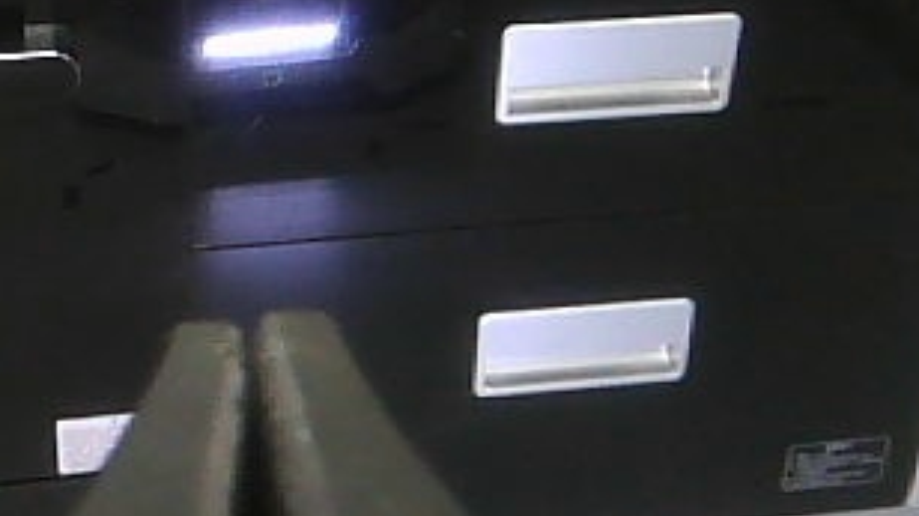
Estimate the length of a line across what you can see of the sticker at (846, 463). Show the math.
Real span ~ 8.4 cm
Edge pixels: (787, 468), (888, 460)
Apparent span = sqrt((888 - 787)**2 + (468 - 460)**2) = 101 px
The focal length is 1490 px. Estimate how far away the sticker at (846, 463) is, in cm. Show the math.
Depth = focal length * real span / apparent span = 1490 * 8.4 / 101 = 123.9 cm
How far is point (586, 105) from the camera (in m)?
1.005
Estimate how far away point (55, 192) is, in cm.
97.6
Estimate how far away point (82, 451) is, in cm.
108.3
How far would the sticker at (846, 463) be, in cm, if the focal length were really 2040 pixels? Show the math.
Depth = focal length * real span / apparent span = 2040 * 8.4 / 101 = 169.7 cm
